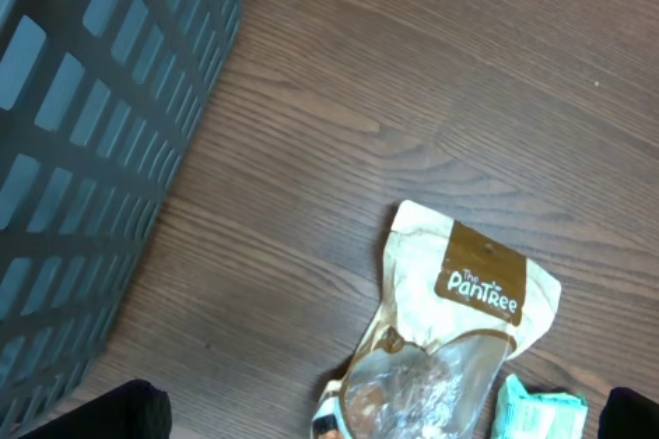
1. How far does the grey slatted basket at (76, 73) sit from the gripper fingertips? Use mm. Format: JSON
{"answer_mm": 162}
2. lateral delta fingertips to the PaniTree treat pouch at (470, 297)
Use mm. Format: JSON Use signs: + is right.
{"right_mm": 65}
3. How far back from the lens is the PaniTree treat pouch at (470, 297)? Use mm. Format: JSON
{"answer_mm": 331}
